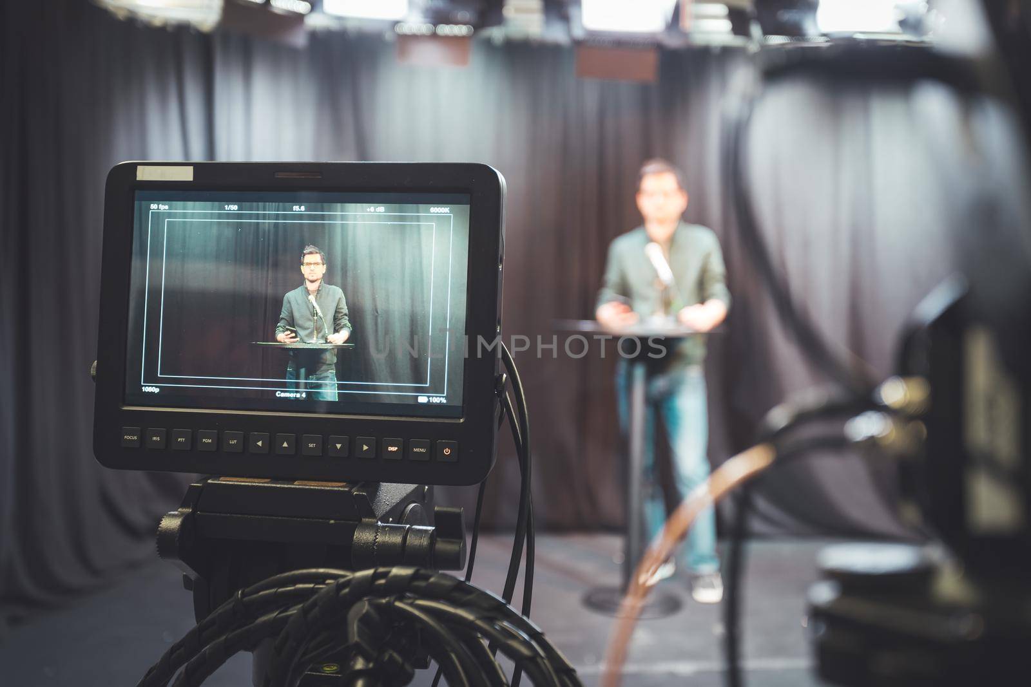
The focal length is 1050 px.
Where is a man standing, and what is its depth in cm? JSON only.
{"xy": [682, 360], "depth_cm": 416.3}
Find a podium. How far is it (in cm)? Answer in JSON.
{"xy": [634, 458], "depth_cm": 383.1}
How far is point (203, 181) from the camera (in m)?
1.341
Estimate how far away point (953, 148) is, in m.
0.848
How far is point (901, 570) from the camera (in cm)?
82.0
